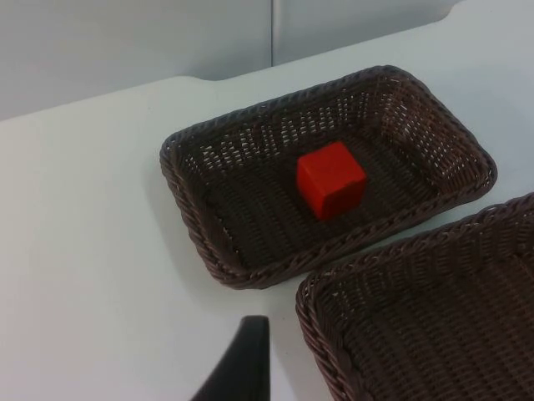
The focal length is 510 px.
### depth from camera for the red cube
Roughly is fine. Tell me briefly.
483 mm, roughly.

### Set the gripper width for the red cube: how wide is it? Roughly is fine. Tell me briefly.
Just about 65 mm.

